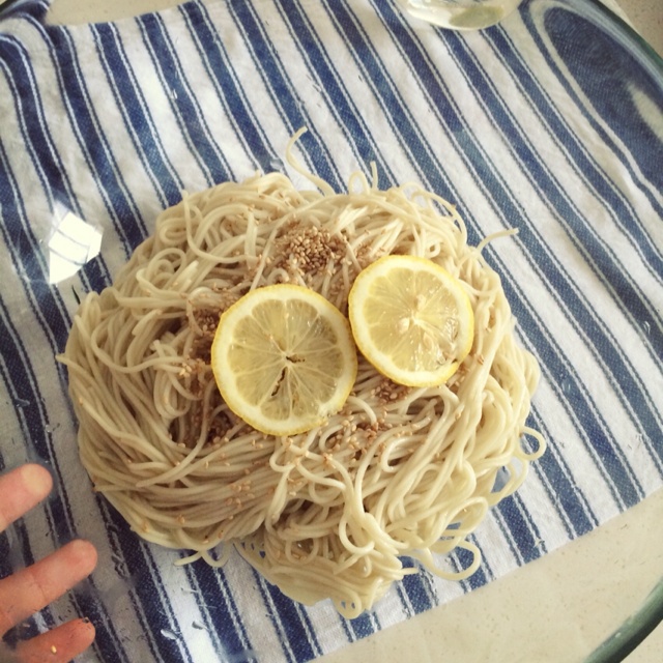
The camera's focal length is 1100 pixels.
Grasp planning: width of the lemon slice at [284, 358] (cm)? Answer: 5.6 cm.
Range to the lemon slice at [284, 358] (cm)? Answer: 40.9 cm.
